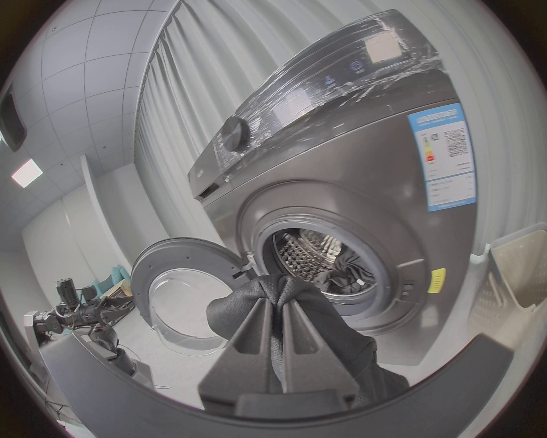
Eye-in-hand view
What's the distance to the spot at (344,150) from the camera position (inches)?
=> Approximately 6.0 in.
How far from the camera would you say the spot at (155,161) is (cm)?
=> 192.1 cm or so.
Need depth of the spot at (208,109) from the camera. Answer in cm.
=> Somewhere near 85.1 cm.
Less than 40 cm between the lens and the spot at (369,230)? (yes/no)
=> Yes.
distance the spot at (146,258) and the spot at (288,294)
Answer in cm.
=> Estimated: 45.8 cm.
